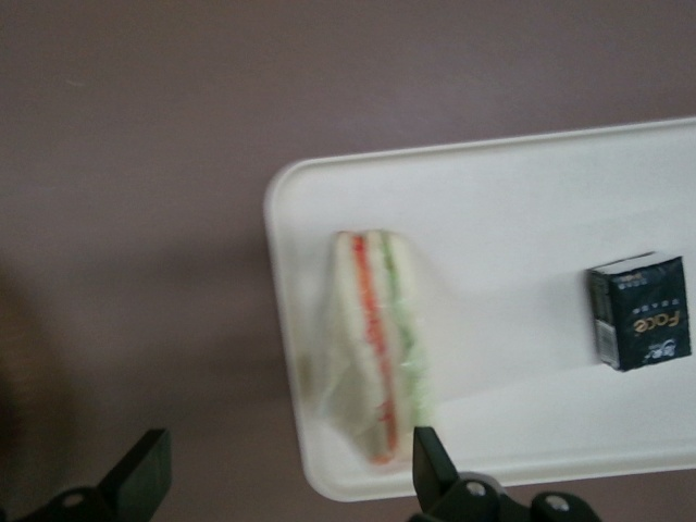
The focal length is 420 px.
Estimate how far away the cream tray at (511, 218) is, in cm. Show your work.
True span ≈ 26.9 cm
Edge pixels: (478, 143), (511, 484)
Span in the image = √((511 - 478)² + (484 - 143)²) = 343 px
Depth = focal length · true span / span in the image = 420 · 26.9 / 343 = 32.9 cm
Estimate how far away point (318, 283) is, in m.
0.31
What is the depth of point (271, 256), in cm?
30.8
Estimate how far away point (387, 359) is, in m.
0.28
